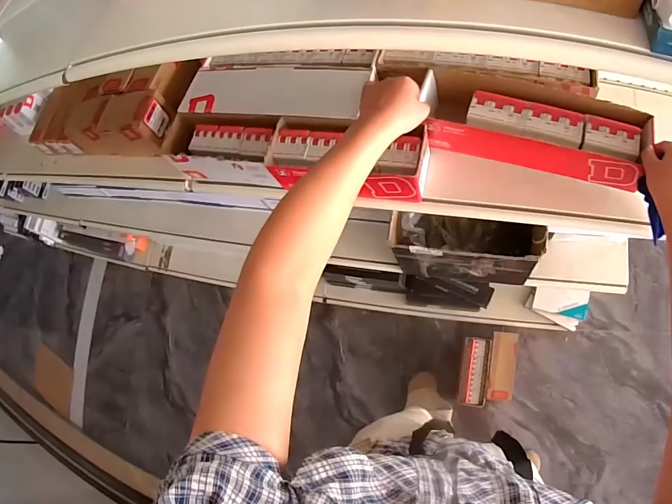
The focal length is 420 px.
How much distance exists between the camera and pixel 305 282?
389 millimetres

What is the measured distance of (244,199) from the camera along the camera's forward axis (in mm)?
1132

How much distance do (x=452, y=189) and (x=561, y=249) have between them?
435mm

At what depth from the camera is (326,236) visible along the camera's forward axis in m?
0.410

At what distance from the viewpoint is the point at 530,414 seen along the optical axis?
127.9cm

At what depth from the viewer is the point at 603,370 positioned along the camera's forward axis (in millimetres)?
1258

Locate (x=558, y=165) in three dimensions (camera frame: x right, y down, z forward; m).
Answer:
(0.298, -0.118, 0.493)

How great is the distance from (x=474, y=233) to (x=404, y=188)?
1.040 ft

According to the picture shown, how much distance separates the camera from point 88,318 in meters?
1.898

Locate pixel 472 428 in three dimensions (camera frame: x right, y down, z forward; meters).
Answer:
(0.424, 0.599, 1.239)

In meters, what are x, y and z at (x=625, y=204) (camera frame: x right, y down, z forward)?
(0.425, -0.069, 0.502)

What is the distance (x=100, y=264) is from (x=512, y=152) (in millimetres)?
2138

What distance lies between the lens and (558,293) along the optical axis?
1.159 metres

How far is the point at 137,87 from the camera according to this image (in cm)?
70.7

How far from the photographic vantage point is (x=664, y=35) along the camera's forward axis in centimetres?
19.3
